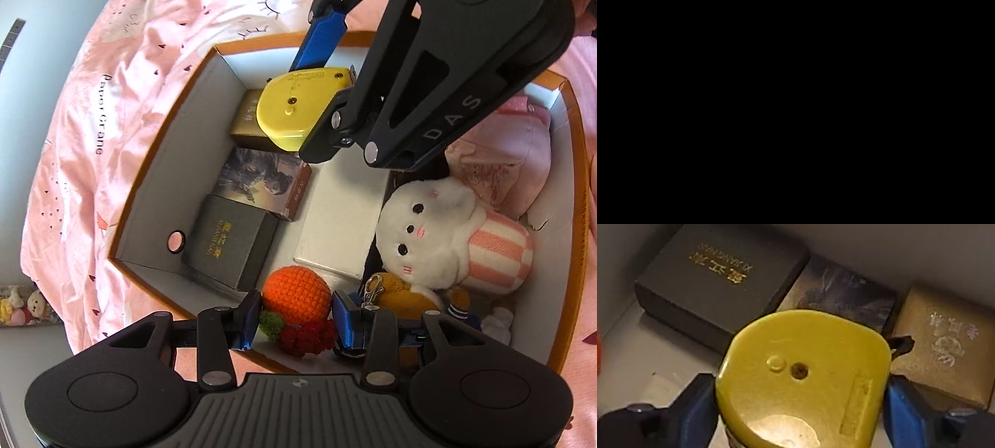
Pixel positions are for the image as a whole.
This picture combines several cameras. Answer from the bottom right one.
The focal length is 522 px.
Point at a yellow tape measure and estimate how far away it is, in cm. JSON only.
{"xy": [804, 392], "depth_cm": 13.8}
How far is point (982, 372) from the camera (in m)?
0.249
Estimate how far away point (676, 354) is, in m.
0.285
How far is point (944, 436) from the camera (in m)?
0.101
